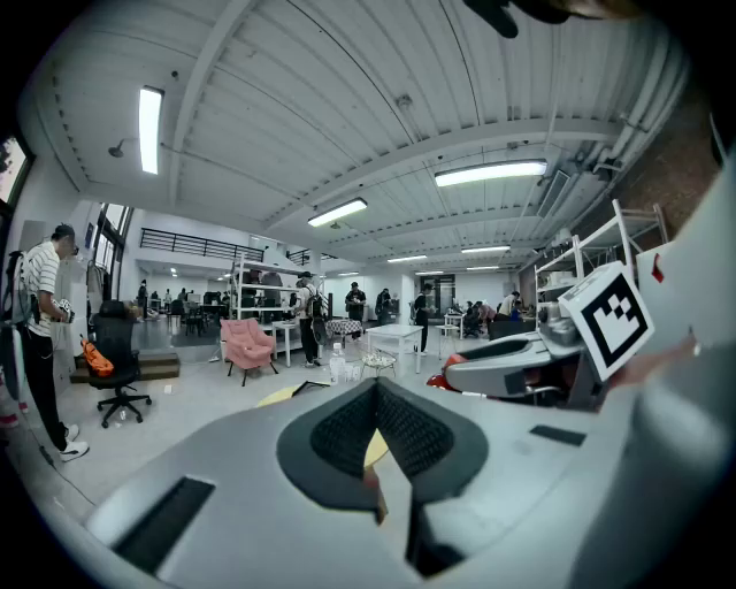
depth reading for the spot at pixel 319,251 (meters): 4.60
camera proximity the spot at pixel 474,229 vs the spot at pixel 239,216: spot at pixel 239,216
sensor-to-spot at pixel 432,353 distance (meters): 3.61
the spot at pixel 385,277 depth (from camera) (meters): 4.85
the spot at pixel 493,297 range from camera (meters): 4.72
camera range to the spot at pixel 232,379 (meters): 1.97
